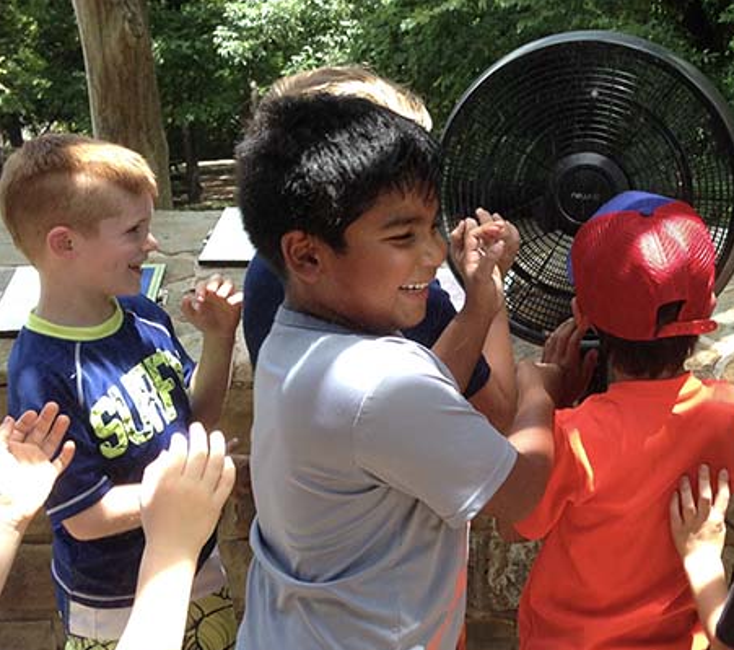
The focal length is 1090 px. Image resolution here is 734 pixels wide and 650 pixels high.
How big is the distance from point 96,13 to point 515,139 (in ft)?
12.3

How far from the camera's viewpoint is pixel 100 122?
19.0 feet

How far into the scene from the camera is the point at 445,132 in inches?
93.6

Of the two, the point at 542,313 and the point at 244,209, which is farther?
the point at 542,313

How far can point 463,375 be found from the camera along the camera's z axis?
6.64 ft

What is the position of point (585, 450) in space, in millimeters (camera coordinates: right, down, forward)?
(406, 233, 2006)

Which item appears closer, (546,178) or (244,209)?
(244,209)

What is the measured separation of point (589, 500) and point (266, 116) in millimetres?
917

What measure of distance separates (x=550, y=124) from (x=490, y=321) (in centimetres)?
54

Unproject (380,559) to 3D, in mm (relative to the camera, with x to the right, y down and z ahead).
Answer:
(21, 374, 1731)

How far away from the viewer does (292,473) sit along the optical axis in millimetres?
1728

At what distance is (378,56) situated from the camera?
39.6 feet

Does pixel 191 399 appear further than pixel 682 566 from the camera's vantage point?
Yes

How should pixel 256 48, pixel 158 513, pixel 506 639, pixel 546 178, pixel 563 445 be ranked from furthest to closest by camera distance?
1. pixel 256 48
2. pixel 506 639
3. pixel 546 178
4. pixel 563 445
5. pixel 158 513

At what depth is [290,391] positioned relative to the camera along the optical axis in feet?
5.59

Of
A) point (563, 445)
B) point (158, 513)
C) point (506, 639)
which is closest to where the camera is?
point (158, 513)

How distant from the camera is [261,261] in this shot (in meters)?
2.41

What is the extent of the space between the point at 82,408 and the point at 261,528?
68cm

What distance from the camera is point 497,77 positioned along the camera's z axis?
2329mm

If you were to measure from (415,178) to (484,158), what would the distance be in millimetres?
613

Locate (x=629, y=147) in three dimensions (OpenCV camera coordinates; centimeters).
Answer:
(56, -38, 231)

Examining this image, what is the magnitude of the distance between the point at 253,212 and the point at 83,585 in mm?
1149

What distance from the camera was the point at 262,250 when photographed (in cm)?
186
